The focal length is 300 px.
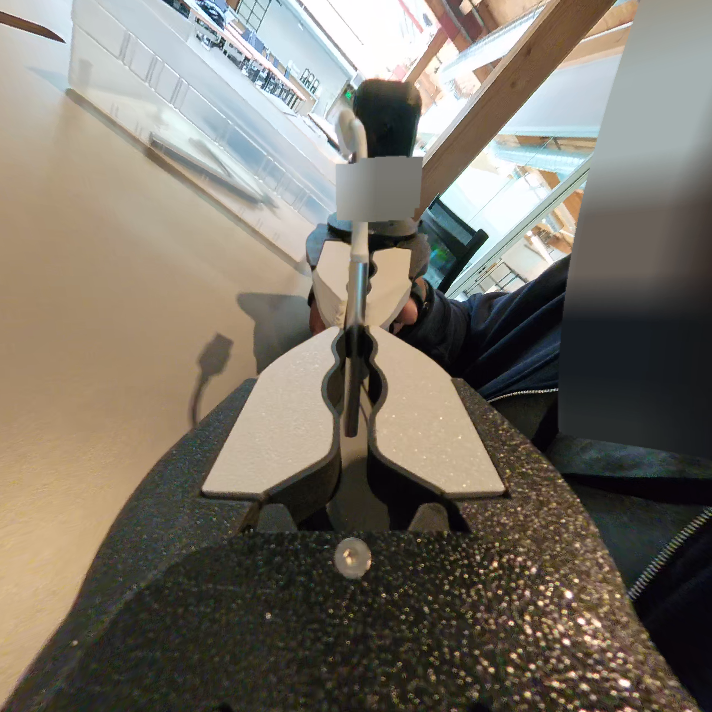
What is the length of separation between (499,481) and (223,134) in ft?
1.264

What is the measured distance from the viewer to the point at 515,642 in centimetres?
4.0

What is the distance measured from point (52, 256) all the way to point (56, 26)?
17.35 inches

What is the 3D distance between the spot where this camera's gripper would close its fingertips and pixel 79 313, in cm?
13.9

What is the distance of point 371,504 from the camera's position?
0.200 m

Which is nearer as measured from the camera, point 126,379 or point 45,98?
point 126,379

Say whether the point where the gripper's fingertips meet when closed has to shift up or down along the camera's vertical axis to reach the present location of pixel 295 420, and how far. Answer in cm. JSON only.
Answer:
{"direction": "down", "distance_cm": 2.9}

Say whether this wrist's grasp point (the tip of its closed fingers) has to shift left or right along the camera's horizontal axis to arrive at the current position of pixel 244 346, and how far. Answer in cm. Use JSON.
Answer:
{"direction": "left", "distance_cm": 8.0}

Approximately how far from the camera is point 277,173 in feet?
1.064

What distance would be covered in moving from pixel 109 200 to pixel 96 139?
95mm

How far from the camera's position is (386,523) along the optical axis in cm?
19.9

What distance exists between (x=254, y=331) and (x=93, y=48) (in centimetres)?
30.0

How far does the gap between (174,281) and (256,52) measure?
6.307 m

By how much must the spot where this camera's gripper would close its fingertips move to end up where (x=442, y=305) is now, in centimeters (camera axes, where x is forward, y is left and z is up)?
(24.4, -11.3, 5.4)

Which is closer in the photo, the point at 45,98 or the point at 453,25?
the point at 45,98

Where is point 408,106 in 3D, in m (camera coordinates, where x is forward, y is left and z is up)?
(0.189, -0.033, 0.157)

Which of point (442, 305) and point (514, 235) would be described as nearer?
point (442, 305)

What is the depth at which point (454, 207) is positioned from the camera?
390.2 cm

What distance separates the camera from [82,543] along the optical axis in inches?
3.94

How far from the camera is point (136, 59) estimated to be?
0.270 meters

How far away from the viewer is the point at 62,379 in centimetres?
12.7

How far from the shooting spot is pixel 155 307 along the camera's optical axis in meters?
0.185

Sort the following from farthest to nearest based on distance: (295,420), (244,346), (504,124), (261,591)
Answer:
(504,124), (244,346), (295,420), (261,591)

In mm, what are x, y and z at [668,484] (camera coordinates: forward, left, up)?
(200, -209, -86)

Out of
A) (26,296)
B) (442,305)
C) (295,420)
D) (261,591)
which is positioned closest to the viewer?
(261,591)

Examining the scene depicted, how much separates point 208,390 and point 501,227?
3.652m

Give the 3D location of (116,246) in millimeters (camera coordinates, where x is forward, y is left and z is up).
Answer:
(196, 157, 72)
